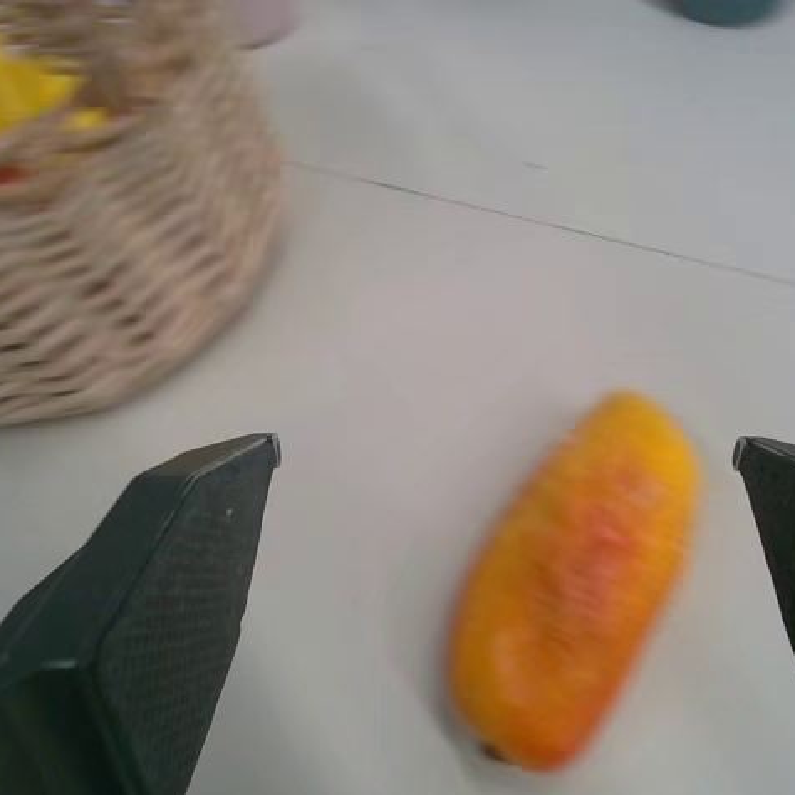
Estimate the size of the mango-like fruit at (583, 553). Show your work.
Actual span ~ 11.4 cm
Opposite edges: (485, 748), (658, 407)
Apparent span = sqrt((658 - 485)**2 + (748 - 407)**2) = 382 px
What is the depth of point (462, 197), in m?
0.333
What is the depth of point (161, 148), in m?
0.212
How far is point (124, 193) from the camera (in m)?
0.207
